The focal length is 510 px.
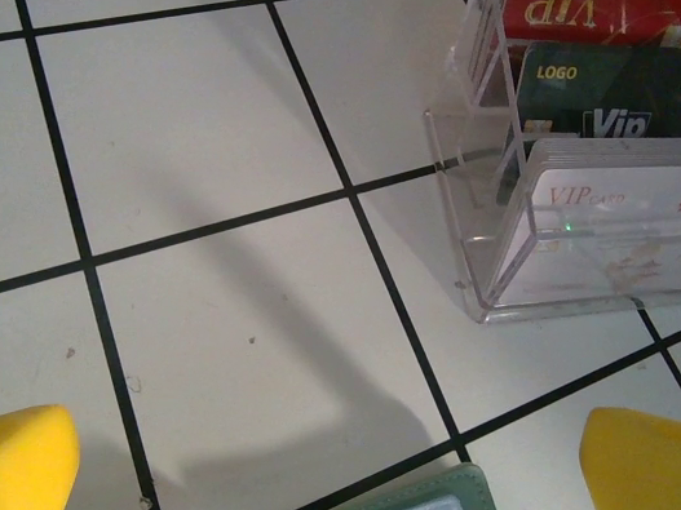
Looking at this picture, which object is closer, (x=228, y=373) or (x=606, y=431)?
(x=606, y=431)

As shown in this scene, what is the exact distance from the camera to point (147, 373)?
6.43 inches

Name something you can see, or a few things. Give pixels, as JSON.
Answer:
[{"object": "clear box", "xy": [485, 276]}]

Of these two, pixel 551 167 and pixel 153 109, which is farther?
pixel 153 109

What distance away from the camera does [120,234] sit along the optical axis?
0.176 metres

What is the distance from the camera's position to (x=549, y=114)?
178 mm

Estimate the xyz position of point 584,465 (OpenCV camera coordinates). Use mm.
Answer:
(45, 39, 97)

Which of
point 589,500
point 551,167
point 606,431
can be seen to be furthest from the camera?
point 589,500

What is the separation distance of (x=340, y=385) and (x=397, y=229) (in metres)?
0.065

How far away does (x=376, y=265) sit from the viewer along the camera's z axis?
19.5 cm

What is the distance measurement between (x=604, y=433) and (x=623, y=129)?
0.445 ft

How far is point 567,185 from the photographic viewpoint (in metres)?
0.164

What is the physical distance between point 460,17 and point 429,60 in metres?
0.035

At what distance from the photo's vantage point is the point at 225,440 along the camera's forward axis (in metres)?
0.162

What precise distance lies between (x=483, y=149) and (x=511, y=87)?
0.077 ft

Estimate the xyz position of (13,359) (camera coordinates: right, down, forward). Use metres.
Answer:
(-0.102, 0.033, 0.155)

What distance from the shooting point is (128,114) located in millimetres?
192

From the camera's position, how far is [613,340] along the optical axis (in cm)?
20.8
